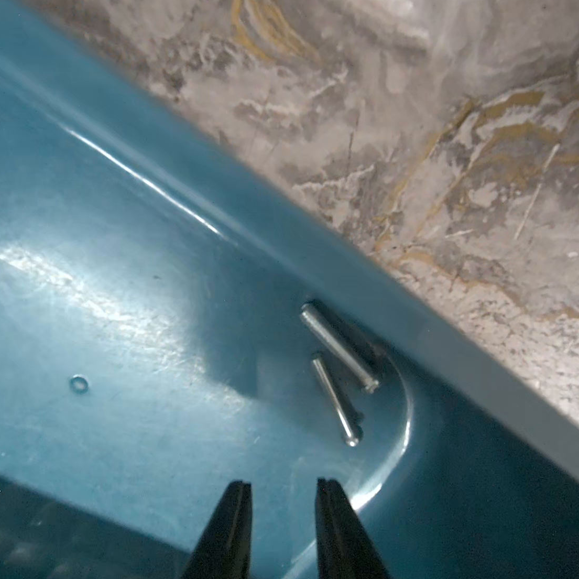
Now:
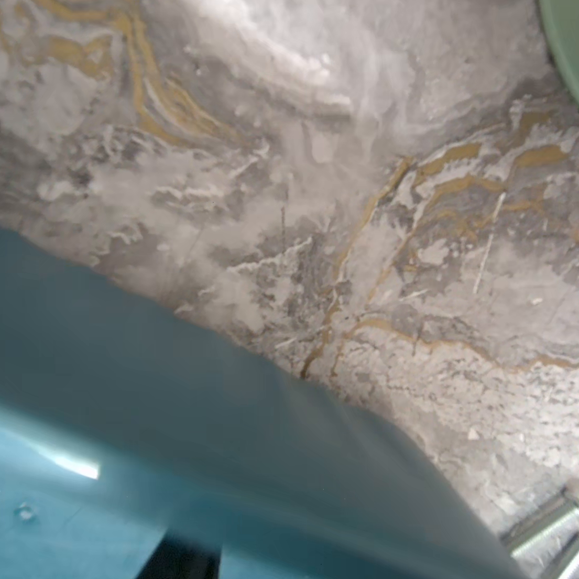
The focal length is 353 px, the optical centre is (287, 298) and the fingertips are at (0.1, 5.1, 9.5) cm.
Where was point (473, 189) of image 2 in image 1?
[530, 137]
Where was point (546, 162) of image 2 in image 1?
out of view
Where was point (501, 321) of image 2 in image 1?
[535, 270]
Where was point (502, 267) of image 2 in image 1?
[544, 217]
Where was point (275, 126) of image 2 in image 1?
[356, 52]
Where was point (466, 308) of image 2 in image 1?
[505, 252]
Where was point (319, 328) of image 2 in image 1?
[369, 254]
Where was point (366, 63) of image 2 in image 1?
out of view
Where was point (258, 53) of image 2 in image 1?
out of view
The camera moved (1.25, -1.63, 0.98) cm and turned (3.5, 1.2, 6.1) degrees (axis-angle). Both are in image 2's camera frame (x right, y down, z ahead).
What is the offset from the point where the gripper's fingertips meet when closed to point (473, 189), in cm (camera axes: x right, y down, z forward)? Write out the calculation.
In image 1: (530, 137)
Lens distortion: small
Corrected for the turn = (530, 137) rotated by (-3.5, -1.2, -6.1) degrees = (496, 141)
Shift in y = 141 - 189 = -48 px
Pixels from centre = 141 - 298 = -157 px
Depth = (focal length × move down - pixels from centre × move ahead) / shift = (353 × (-1.63) - (-157) × 0.98) / (-48) = (-575.39 - (-153.86)) / (-48) = -421.53 / (-48) = 8.8 cm
Right of the camera ≈ 4.6 cm
Down from the camera ≈ -2.5 cm
Offset = (right, down, depth) - fingertips = (4.6, -2.5, 8.8) - (0.1, 5.1, 9.5) = (4.5, -7.6, -0.7) cm
Would the fingertips close on that exact spot? no
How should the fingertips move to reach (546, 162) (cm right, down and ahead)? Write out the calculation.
In image 1: out of view, so can't triangulate
Depth by eye ≈ 9.4 cm
Right of the camera ≈ 6.9 cm
Down from the camera ≈ -3.4 cm
Offset = (right, down, depth) - fingertips = (6.9, -3.4, 9.4) - (0.1, 5.1, 9.5) = (6.8, -8.5, -0.1) cm
Would the fingertips close on that exact spot? no
